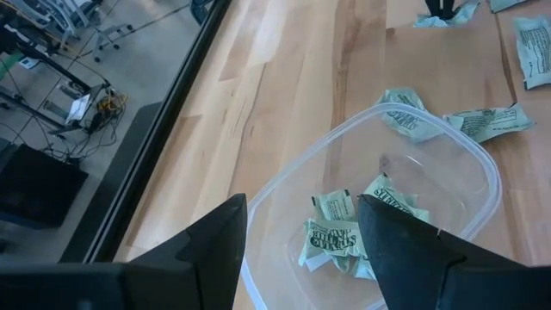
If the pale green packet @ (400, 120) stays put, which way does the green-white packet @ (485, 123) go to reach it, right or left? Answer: left
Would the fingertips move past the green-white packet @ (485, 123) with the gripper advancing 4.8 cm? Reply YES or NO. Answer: NO
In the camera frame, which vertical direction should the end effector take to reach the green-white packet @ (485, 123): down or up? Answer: up
